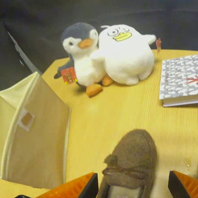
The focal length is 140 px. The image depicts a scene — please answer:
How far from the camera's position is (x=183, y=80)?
0.981ft

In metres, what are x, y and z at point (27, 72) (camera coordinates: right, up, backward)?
(-0.528, 0.231, -0.963)

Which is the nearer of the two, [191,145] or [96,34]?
[191,145]

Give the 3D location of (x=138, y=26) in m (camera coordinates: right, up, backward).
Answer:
(0.143, 0.357, -0.524)

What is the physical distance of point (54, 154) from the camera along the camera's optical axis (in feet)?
0.966

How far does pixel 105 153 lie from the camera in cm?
29.5

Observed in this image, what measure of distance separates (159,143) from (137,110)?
11.3 cm

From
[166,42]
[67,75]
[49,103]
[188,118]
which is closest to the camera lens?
[188,118]

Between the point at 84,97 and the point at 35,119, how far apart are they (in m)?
0.205

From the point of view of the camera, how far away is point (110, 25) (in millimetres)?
566

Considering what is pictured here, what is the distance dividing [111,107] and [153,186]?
0.816 ft

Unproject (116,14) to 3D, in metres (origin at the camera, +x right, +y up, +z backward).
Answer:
(0.043, 0.413, -0.514)

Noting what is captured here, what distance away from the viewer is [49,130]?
0.308 meters

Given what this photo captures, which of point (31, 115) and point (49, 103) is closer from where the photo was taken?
point (31, 115)

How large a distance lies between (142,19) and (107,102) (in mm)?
424

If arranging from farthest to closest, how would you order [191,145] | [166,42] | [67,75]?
[166,42] > [67,75] > [191,145]

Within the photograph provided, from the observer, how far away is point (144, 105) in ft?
1.153

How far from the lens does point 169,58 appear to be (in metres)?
0.467

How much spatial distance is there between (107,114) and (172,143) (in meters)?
0.184

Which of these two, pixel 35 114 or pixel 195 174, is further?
pixel 35 114

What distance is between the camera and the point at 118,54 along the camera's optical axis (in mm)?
346

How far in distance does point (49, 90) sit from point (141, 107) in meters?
0.237

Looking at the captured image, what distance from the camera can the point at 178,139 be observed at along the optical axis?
25.5cm
